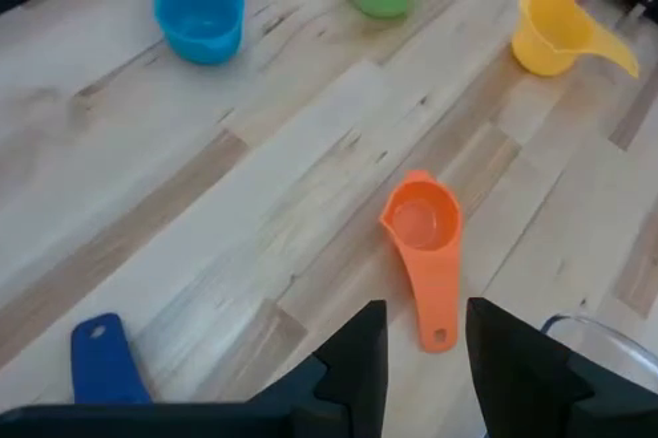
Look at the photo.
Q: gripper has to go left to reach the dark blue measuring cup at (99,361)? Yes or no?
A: yes
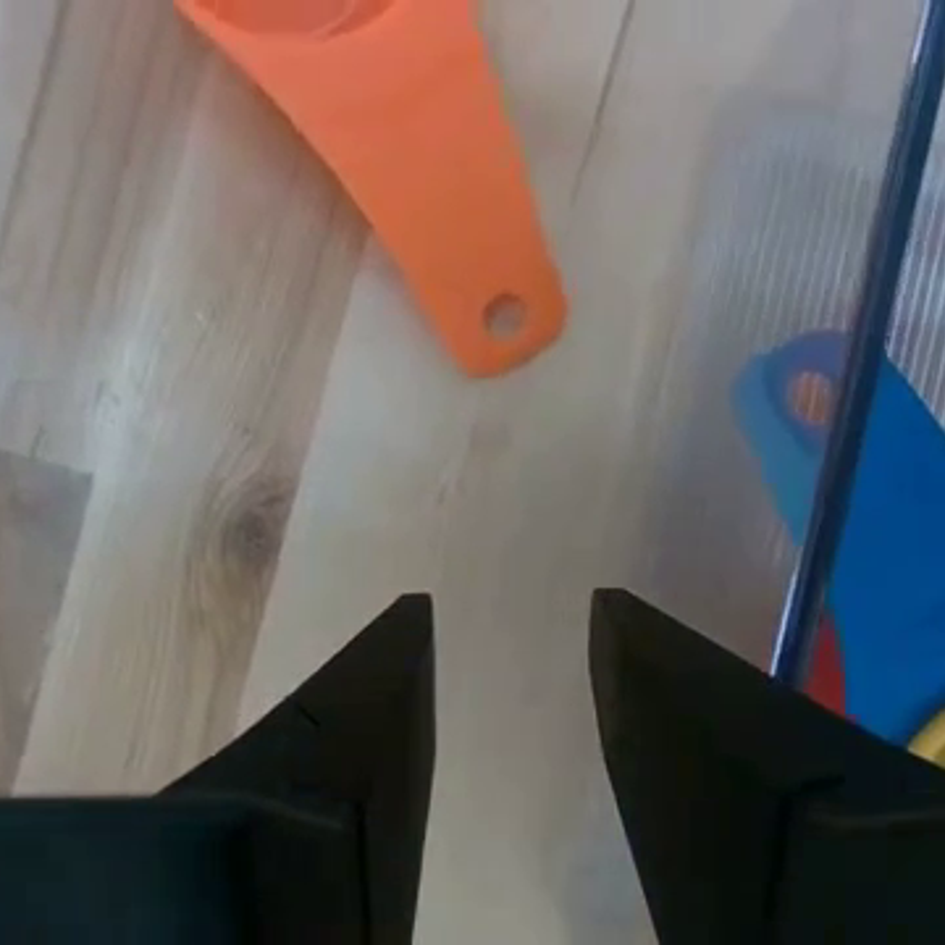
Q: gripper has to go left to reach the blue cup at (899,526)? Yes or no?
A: no
